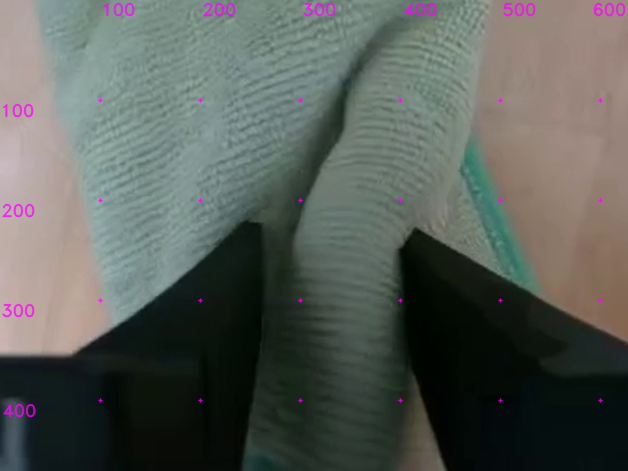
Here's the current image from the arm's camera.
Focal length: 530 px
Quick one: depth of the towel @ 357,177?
10.2 centimetres
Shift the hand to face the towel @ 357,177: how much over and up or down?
0.6 centimetres to the right / 1.9 centimetres up
